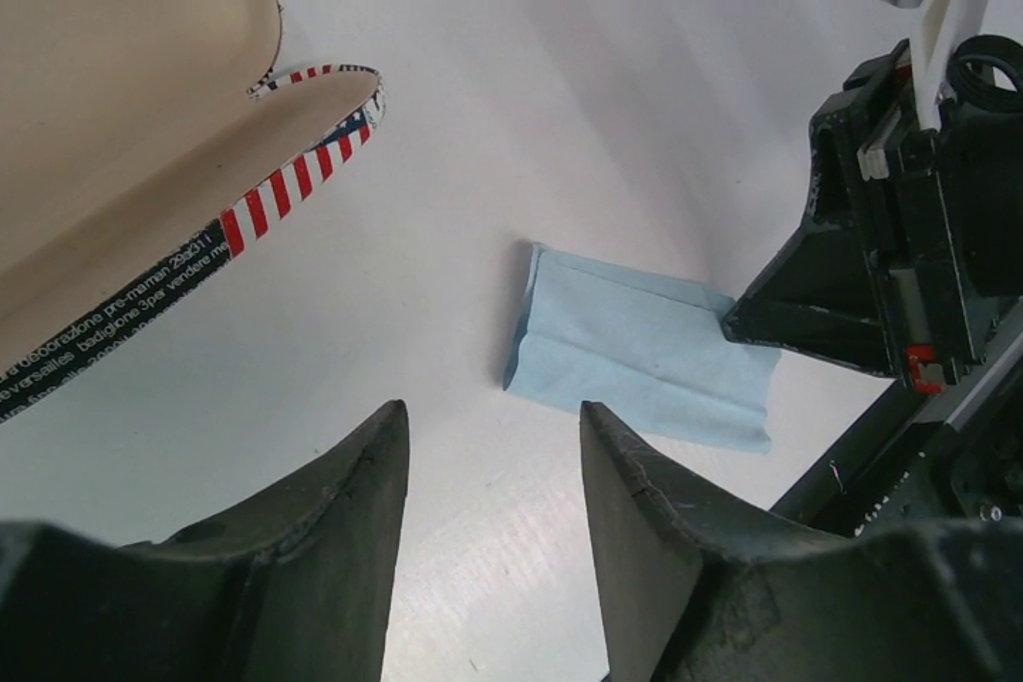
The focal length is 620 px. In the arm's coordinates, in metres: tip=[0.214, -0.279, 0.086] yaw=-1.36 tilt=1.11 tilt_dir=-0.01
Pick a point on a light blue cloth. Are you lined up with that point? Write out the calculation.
Light blue cloth: pixel (620, 344)
Going straight down, the gripper lands at: (407, 430)
Error right in the picture ≈ 0.091 m
Error up in the picture ≈ 0.038 m
Picture right, in the arm's axes = (cos(yaw), sin(yaw)) = (cos(-1.36), sin(-1.36)) = (0.209, -0.978)
Picture up, in the arm's axes = (-sin(yaw), cos(yaw)) = (0.978, 0.209)
Move = error right × picture right + error up × picture up = 0.091 × (0.209, -0.978) + 0.038 × (0.978, 0.209) = (0.056, -0.081) m
New position = tip + move = (0.214, -0.279) + (0.056, -0.081) = (0.270, -0.360) m
Distance to move = √(0.056² + (-0.081)²) = 0.098 m
Lined up (within 0.02 m)? 0.098 ≥ 0.02, so no
